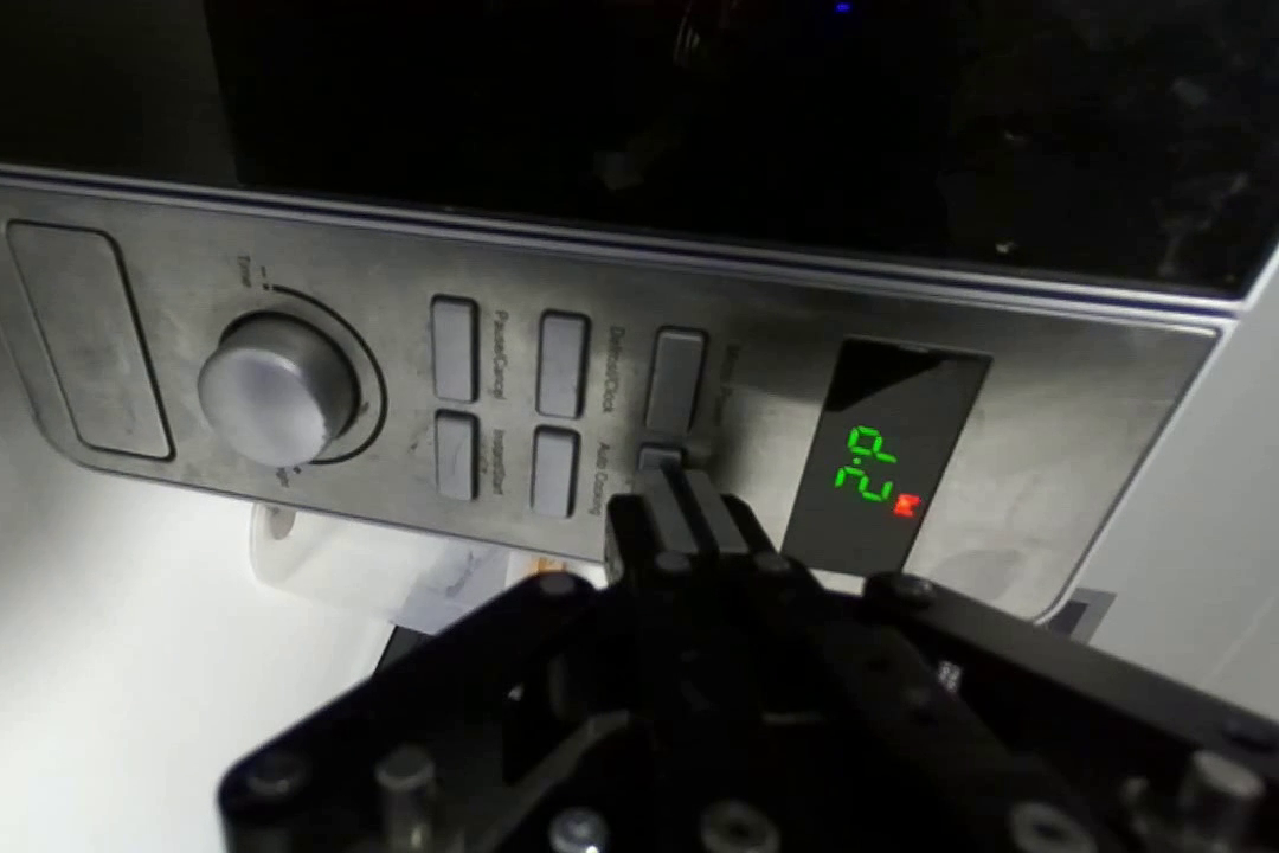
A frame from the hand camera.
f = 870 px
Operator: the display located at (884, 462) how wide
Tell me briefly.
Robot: About 0.9 inches.
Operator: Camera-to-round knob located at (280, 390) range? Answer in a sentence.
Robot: It's about 6.9 inches away.
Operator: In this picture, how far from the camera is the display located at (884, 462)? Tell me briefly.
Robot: Looks like 6.3 inches.
